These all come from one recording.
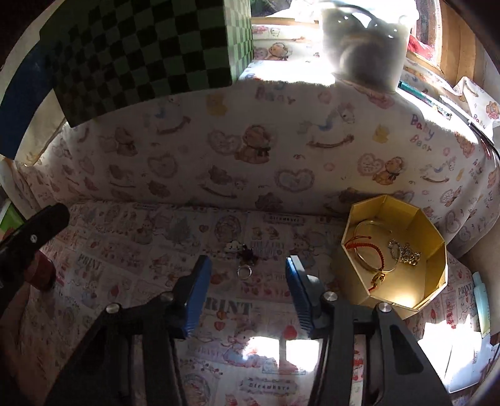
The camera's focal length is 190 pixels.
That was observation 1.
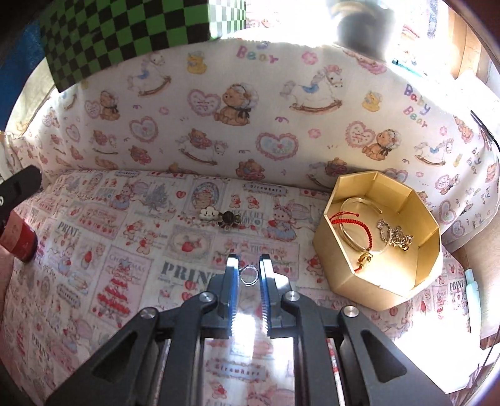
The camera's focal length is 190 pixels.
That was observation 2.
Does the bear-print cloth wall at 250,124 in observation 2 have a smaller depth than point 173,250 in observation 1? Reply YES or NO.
YES
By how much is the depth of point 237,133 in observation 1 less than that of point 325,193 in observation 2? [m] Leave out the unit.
0.051
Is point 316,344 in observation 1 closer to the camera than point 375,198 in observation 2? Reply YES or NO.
YES
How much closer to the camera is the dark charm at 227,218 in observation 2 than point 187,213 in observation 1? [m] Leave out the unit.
0.050
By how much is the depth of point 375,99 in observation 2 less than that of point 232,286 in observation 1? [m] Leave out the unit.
0.060
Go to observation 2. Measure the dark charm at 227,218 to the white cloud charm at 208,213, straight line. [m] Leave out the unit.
0.019
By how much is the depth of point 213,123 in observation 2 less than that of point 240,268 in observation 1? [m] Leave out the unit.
0.023
